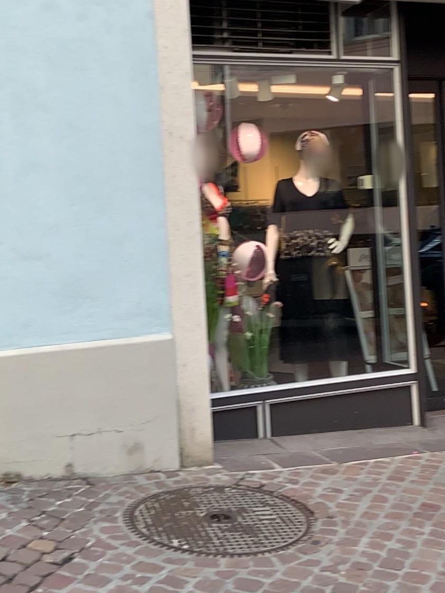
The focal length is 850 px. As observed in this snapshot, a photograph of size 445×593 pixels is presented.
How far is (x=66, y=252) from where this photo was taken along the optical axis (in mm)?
3809

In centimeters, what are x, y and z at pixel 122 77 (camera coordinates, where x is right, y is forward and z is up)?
(-46, 385, 100)

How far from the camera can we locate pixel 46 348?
3.79 meters

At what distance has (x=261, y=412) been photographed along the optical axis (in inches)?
183

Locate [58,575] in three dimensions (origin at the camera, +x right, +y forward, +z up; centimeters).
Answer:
(-53, 284, -90)

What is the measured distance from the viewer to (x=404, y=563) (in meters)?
2.98

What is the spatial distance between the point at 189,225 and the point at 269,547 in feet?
5.14

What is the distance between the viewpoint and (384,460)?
416 cm

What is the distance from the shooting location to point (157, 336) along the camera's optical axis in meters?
3.98

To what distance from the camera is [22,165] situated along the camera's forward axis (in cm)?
372

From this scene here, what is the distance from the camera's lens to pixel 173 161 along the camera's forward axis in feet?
12.9

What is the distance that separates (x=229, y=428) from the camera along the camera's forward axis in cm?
460

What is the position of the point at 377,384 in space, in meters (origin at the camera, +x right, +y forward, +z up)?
(0.89, 4.91, -0.50)

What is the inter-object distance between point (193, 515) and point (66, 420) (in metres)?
0.78
